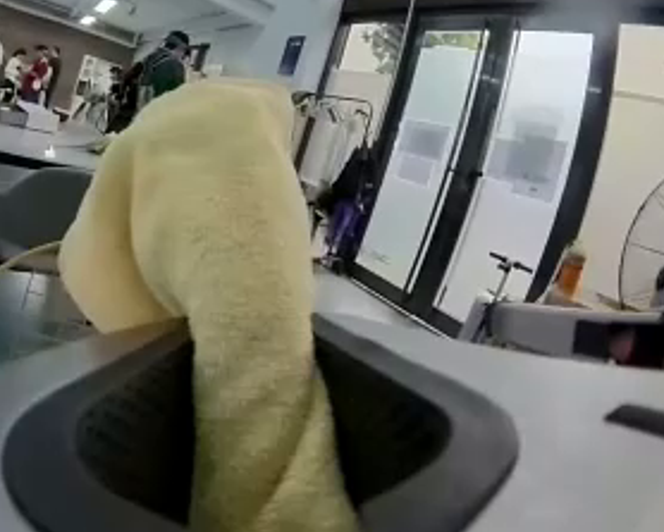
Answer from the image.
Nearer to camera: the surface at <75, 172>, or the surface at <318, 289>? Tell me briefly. The surface at <75, 172> is nearer.
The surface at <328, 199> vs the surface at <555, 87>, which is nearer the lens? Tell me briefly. Closer: the surface at <555, 87>
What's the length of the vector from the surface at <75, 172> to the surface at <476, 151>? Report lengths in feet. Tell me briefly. Around 8.9 ft.
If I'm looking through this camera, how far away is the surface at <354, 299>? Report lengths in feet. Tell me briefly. About 10.0 ft from the camera.
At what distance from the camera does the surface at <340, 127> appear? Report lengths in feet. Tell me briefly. About 9.7 ft.
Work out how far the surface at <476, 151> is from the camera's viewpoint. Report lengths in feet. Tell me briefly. 8.7 ft.
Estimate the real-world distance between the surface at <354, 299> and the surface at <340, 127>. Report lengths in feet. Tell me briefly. About 4.8 ft, straight-line.
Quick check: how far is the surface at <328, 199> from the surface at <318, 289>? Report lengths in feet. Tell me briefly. About 2.5 ft.
